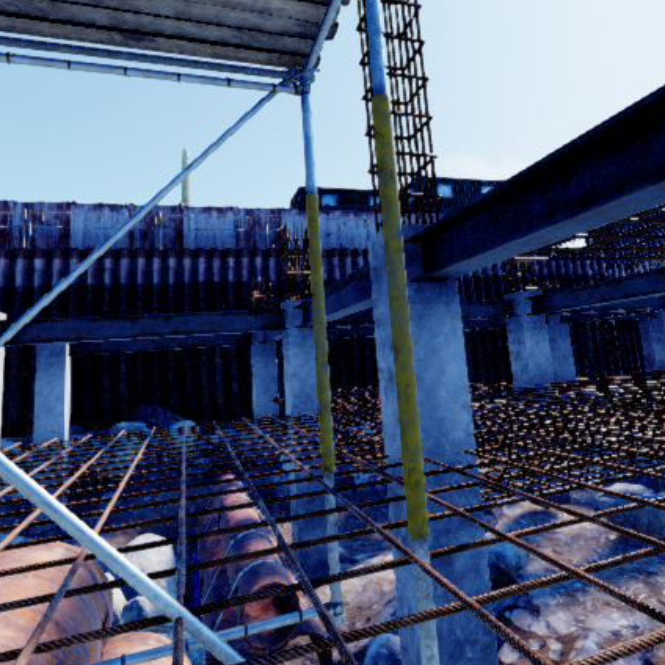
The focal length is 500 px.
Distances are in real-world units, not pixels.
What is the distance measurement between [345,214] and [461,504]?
19.4 m

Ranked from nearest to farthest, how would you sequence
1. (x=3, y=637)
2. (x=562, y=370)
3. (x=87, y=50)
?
1. (x=3, y=637)
2. (x=87, y=50)
3. (x=562, y=370)

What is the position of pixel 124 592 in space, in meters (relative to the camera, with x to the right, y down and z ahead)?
(-3.37, 4.20, 9.25)

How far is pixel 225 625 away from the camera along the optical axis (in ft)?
22.0

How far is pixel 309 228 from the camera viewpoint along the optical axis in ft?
12.4

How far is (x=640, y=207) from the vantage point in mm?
2266

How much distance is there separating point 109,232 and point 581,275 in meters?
20.6

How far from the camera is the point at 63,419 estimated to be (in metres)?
12.7

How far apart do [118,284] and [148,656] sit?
15904mm

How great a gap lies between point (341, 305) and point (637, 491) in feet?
21.4

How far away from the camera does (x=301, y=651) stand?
171 cm

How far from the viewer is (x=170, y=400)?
17735 millimetres

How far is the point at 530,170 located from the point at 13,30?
3423 millimetres

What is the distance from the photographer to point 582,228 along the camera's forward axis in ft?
8.61

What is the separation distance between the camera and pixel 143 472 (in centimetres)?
501

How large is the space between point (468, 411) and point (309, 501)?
5.32 m

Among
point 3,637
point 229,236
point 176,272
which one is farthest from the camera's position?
point 229,236

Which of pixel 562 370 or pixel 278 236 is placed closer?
pixel 562 370

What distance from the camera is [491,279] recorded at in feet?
70.3

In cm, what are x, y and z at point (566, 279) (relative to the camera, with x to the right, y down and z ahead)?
(1109, -252, 2265)

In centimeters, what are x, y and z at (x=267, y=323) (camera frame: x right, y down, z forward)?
(-114, -21, 928)

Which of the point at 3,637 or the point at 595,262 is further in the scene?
the point at 595,262

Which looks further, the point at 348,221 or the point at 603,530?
the point at 348,221
